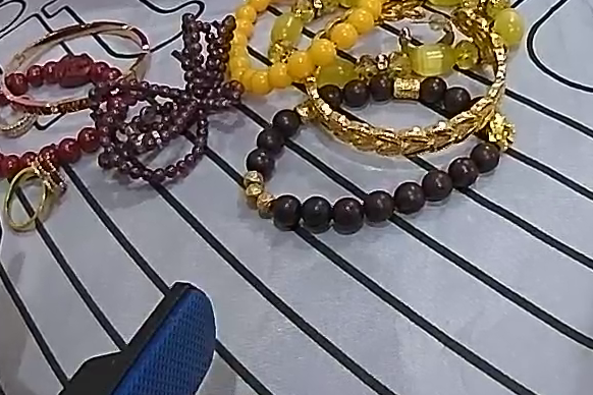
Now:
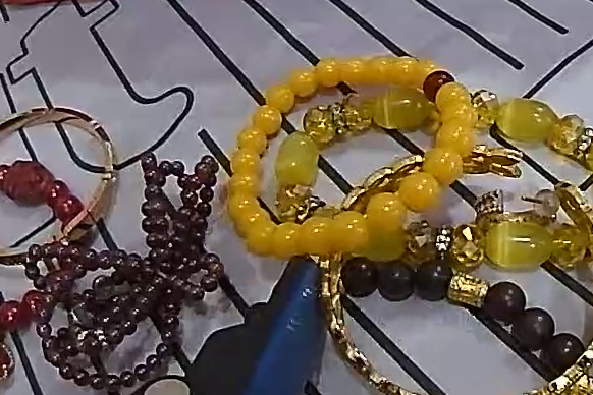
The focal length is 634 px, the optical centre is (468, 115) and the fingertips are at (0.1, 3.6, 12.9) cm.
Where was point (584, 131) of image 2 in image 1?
out of view
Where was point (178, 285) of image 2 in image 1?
[209, 105]
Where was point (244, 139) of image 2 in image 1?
[238, 15]
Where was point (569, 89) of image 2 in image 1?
out of view
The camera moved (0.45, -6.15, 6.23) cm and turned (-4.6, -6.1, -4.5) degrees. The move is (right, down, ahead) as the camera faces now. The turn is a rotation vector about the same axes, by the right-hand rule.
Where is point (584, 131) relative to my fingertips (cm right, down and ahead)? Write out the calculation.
Match in image 1: out of view, so can't triangulate
Depth ≈ 14.5 cm
Right of the camera = (x - centre x) · depth / focal length = (584 - 468) · 14.5 / 634 = 2.7 cm
Down from the camera = (y - centre y) · depth / focal length = (131 - 115) · 14.5 / 634 = 0.4 cm
From the fingertips = (right, down, depth) - fingertips = (2.7, 0.4, 14.5) - (0.1, 3.6, 12.9) = (2.6, -3.2, 1.6) cm
Between the fingers? no
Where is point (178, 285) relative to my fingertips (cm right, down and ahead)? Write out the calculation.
Match in image 1: (209, 105)
Lens distortion: too large to triangulate
Depth ≈ 12.6 cm
Right of the camera ≈ -6.4 cm
Down from the camera ≈ 3.8 cm
From the fingertips = (right, down, depth) - fingertips = (-6.4, 3.8, 12.6) - (0.1, 3.6, 12.9) = (-6.5, 0.2, -0.3) cm
Between the fingers? no
